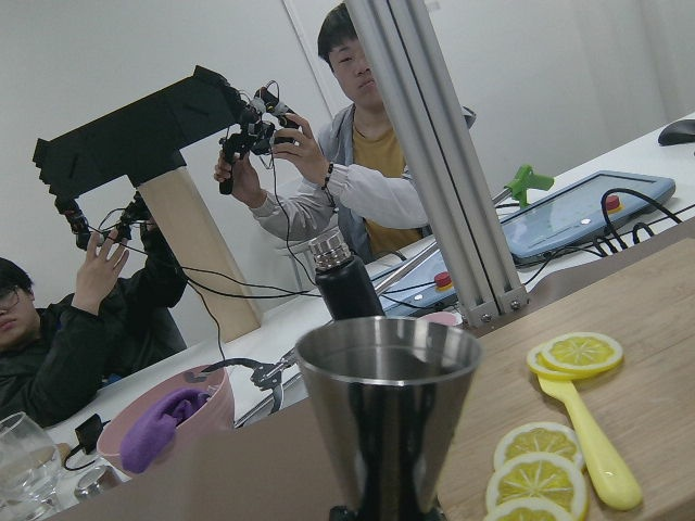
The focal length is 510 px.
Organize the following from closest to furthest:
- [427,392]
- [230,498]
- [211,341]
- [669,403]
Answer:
1. [427,392]
2. [669,403]
3. [230,498]
4. [211,341]

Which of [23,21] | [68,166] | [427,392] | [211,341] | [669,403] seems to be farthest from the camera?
[23,21]

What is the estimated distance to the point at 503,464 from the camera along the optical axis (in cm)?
32.6

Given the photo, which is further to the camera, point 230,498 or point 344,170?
point 344,170

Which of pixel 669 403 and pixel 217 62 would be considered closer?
pixel 669 403

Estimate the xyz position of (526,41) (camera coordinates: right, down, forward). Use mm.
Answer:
(847, -1056, 2402)

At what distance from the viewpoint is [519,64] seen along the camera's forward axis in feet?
7.950

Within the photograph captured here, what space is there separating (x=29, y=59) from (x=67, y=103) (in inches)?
8.73

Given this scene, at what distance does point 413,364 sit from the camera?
0.150 meters

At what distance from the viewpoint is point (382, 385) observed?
0.112 meters

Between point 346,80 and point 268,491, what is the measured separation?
100.4cm

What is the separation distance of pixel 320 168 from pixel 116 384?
71.4 cm

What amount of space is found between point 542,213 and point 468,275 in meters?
0.539

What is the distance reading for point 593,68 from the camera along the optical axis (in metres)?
2.453

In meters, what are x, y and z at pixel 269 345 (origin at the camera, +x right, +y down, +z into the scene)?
(-0.157, 0.165, 1.014)

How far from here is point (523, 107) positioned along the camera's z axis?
247.6 cm

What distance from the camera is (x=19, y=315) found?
1.275 meters

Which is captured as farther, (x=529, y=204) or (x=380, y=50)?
(x=529, y=204)

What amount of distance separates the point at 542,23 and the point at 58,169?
2.248 meters

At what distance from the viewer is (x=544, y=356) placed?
1.293 ft

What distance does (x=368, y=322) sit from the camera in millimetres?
157

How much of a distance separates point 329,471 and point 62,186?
90.0 centimetres

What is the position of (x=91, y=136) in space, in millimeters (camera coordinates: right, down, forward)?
(-517, -257, 1017)
